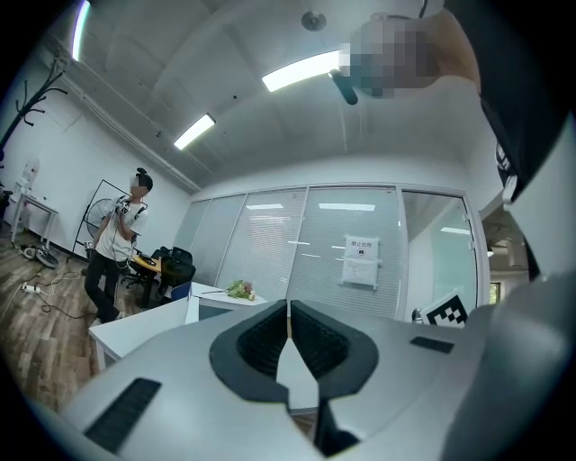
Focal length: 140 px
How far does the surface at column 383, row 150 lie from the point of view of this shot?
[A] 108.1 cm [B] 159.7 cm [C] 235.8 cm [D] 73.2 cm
B
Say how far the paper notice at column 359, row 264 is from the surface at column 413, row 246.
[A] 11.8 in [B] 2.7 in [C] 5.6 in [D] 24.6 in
D
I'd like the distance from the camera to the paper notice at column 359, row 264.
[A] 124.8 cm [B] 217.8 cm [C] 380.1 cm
A
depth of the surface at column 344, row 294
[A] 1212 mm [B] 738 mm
A
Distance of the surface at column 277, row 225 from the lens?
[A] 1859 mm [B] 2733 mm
A
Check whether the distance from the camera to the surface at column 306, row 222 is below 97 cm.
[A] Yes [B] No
B
